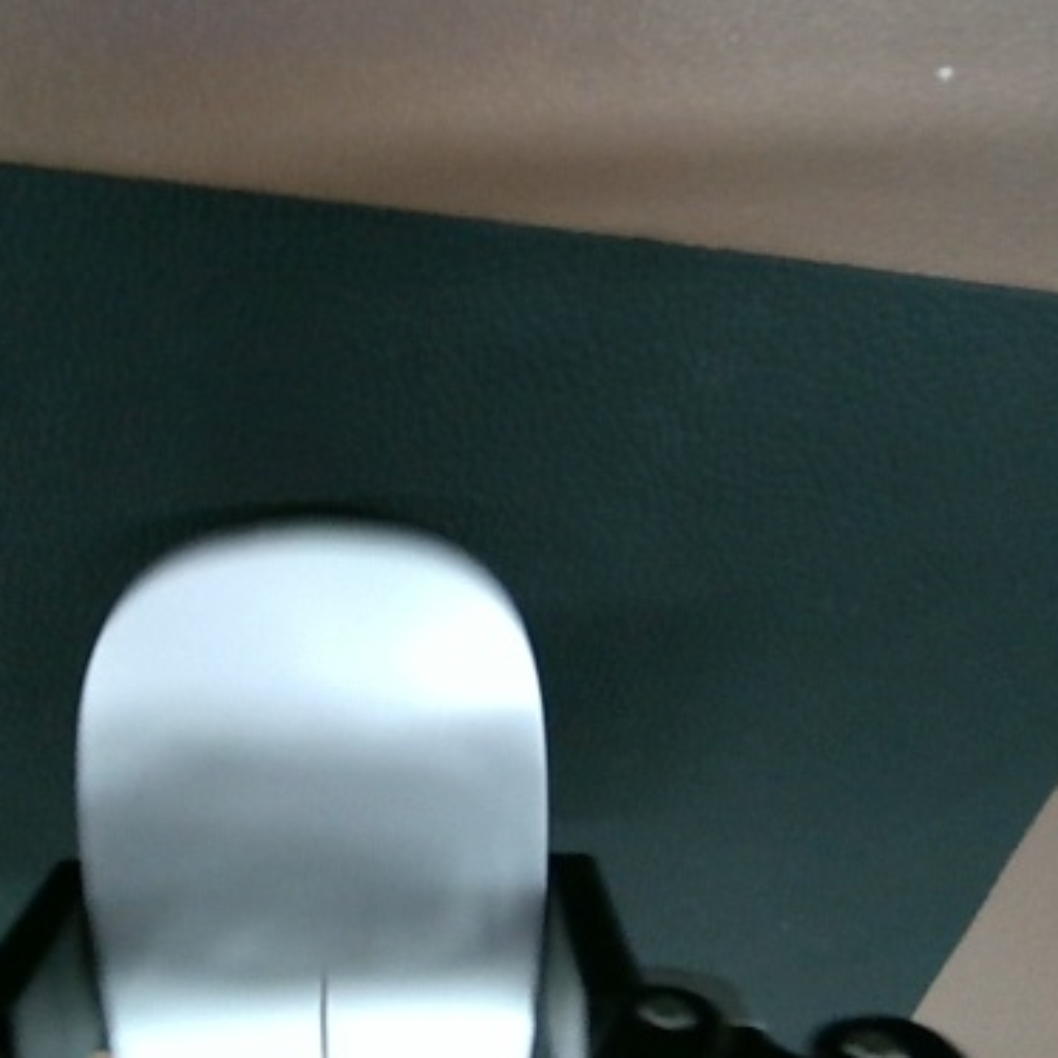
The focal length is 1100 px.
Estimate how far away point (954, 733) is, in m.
0.175
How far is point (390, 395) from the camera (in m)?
0.139
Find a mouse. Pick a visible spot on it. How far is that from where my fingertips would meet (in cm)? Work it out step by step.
Where the fingertips would meet: at (328, 904), depth ~ 16.4 cm
Mouse: at (316, 829), depth ~ 14.3 cm
Ahead = object depth - fingertip depth = 14.3 - 16.4 = -2.1 cm
Right of the fingertips ~ 0.0 cm
Down from the fingertips ~ -1.8 cm
Distance = sqrt(ahead**2 + right**2 + down**2) = sqrt((-2.1)**2 + 0.0**2 + (-1.8)**2) = 2.8 cm
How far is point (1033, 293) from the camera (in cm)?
13.6
